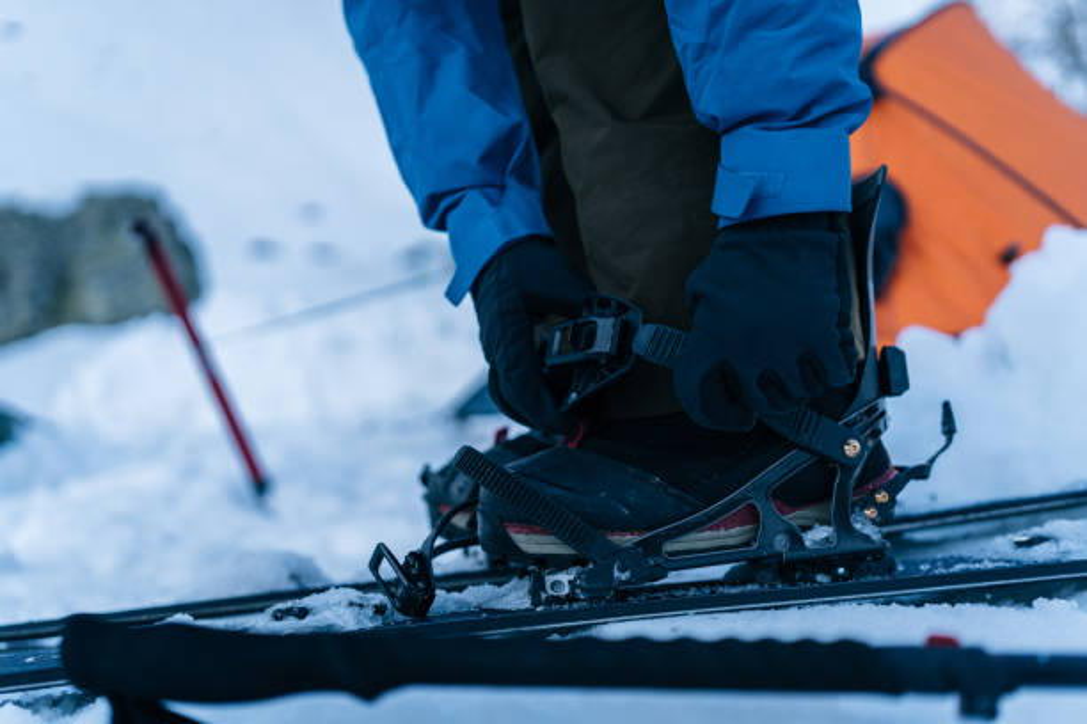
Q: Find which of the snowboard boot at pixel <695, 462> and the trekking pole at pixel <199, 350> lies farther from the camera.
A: the trekking pole
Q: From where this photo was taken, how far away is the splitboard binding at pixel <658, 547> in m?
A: approx. 0.703 metres
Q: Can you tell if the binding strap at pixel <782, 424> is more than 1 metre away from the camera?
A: no
